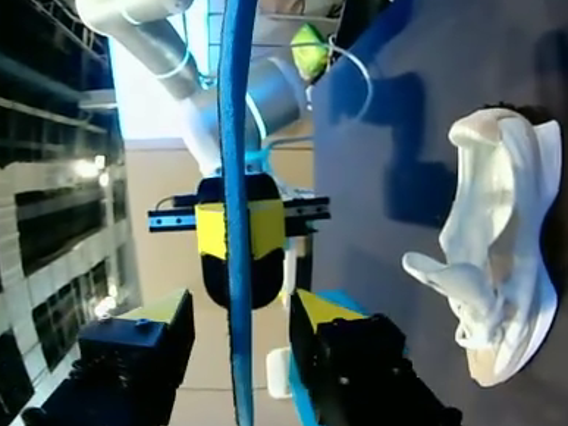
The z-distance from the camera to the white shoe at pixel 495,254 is 8.0 in.
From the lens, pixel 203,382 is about 87.4 in away.
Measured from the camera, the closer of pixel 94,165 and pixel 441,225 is pixel 441,225.
